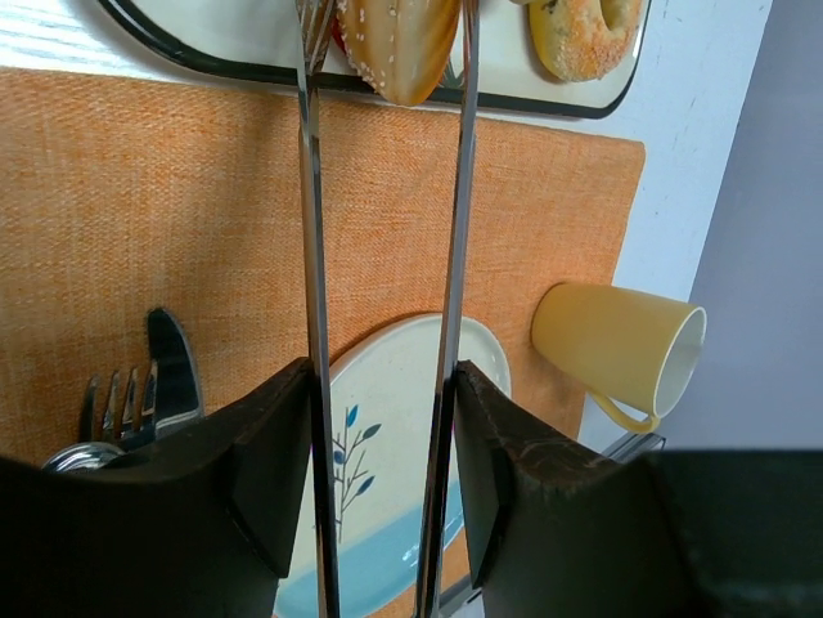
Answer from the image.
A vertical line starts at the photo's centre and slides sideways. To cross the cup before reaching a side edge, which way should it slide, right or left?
right
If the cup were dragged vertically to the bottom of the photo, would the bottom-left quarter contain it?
no
